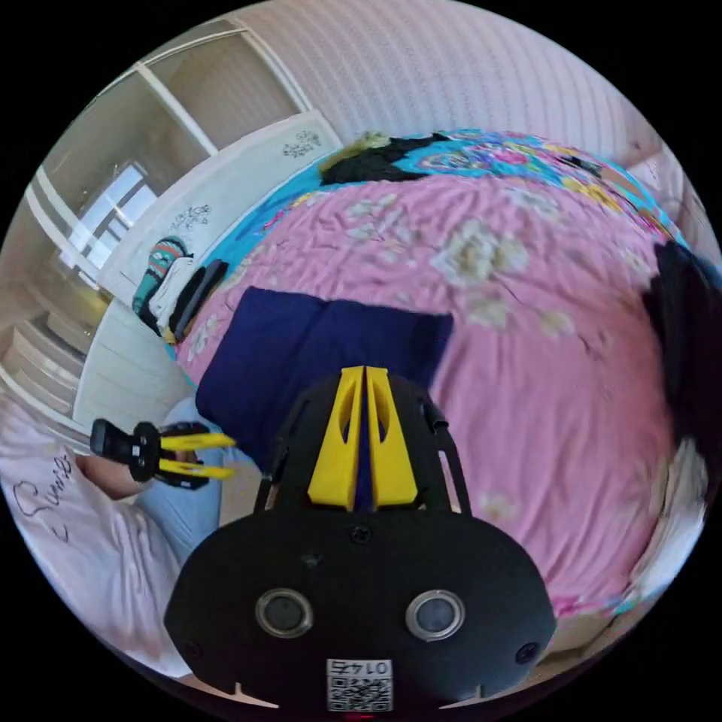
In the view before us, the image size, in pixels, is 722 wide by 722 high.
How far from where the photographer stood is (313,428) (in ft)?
0.262

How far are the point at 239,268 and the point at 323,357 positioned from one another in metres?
0.600

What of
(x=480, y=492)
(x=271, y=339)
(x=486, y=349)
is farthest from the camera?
(x=271, y=339)

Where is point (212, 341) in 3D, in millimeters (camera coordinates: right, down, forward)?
(-383, -72, 466)

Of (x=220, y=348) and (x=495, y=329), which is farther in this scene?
(x=220, y=348)

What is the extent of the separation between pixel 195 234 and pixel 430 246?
119.1cm

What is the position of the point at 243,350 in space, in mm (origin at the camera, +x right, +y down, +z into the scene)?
(-231, -37, 378)

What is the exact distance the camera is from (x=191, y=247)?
78.2 cm

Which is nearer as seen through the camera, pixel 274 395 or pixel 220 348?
pixel 274 395

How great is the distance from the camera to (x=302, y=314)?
35.9cm

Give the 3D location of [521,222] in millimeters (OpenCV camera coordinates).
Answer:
(303, -275, 268)

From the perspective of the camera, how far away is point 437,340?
0.245m

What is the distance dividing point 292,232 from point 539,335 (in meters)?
0.671

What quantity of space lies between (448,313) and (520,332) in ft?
0.312

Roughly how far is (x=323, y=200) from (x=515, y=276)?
2.248 feet

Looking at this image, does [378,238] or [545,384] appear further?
[378,238]

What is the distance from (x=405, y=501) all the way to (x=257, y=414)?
316 millimetres

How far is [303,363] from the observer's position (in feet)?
1.022

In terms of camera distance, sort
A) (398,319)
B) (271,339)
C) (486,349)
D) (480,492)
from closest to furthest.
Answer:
(480,492), (486,349), (398,319), (271,339)

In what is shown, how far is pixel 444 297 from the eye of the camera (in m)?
0.277

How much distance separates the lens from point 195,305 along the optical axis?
58.7cm

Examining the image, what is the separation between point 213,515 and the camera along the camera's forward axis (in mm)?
334

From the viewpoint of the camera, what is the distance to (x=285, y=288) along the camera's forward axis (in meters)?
0.419
